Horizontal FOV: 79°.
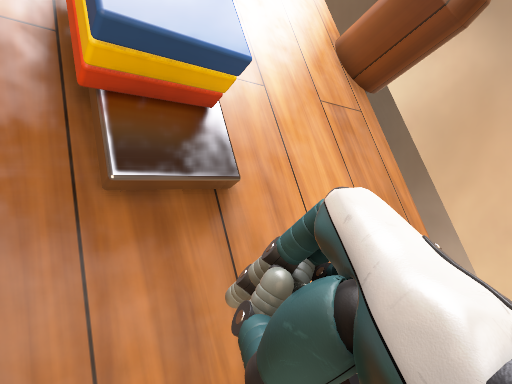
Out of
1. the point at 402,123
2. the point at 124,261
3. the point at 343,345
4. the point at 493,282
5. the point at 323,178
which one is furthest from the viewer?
the point at 402,123

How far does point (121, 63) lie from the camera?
0.735 feet

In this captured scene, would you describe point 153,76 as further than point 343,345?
Yes

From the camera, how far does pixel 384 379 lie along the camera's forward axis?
0.227 feet

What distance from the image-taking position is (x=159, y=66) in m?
0.237

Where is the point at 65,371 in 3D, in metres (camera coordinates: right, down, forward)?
(-0.112, 0.106, 0.184)

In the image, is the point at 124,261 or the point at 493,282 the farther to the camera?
the point at 493,282

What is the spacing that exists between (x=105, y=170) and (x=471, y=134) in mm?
689

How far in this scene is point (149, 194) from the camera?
261mm

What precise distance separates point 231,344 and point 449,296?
21.5 centimetres

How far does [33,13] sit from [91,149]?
0.132m

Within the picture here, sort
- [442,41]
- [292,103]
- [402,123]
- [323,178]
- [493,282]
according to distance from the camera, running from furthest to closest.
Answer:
[402,123], [493,282], [442,41], [292,103], [323,178]

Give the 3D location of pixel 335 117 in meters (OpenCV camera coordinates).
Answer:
(0.130, -0.121, 0.510)

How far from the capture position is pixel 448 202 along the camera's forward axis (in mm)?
669

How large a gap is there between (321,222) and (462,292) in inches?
2.33

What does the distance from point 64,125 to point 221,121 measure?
135 millimetres

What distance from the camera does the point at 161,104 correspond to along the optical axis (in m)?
0.276

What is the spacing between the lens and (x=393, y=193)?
20.67 inches

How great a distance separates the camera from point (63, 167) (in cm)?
22.9

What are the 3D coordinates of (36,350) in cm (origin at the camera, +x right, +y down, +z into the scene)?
(-12.7, 9.2, 18.1)

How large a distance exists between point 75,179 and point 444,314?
0.791 ft

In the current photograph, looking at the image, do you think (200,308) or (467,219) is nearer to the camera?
(200,308)

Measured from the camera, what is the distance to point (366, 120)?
57.7 cm
